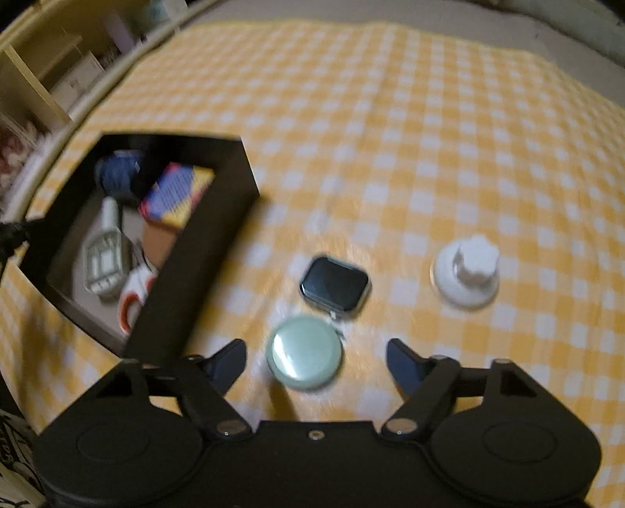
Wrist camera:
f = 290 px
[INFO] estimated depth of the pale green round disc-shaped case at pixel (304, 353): 0.183 m
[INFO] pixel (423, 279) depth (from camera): 0.202 m
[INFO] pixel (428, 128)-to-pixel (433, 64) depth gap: 0.047 m
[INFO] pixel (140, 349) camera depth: 0.152 m
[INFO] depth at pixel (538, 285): 0.181 m
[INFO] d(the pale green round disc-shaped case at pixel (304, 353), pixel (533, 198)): 0.241 m
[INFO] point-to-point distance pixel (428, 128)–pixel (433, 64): 0.156 m
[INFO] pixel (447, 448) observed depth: 0.046 m
